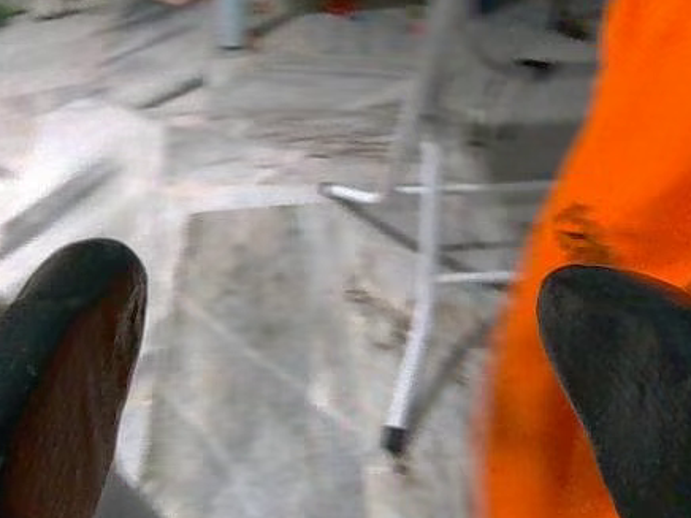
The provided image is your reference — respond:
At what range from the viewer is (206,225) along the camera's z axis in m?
1.18

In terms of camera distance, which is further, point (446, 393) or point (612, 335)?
point (446, 393)

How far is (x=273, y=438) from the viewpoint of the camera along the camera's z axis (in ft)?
2.89

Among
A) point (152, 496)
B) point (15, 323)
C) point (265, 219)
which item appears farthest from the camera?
point (265, 219)

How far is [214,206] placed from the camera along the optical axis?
47.72 inches

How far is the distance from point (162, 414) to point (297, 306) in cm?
27.4

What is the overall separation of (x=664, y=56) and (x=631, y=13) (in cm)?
3.6

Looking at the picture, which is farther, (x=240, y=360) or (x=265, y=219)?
(x=265, y=219)

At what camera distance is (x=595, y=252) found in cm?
32.3

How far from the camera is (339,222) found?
1.20 metres

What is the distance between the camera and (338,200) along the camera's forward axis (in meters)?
1.24

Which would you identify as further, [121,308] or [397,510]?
[397,510]

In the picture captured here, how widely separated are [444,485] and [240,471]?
269 mm

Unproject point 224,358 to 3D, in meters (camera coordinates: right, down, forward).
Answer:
(-0.186, 0.152, 0.969)

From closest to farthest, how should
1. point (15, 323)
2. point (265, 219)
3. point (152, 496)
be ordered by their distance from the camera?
point (15, 323), point (152, 496), point (265, 219)

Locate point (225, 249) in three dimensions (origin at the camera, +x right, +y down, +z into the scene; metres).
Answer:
(-0.215, -0.017, 1.134)

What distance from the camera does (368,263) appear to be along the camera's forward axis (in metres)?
1.12

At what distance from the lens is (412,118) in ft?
2.74

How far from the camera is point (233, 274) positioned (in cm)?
109.1

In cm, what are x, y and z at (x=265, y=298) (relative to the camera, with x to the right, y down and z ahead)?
(-13.4, 6.6, 105.6)

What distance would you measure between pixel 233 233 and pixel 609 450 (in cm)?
110.7

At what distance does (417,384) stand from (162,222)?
22.11 inches

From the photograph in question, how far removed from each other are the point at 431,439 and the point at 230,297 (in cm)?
39.6
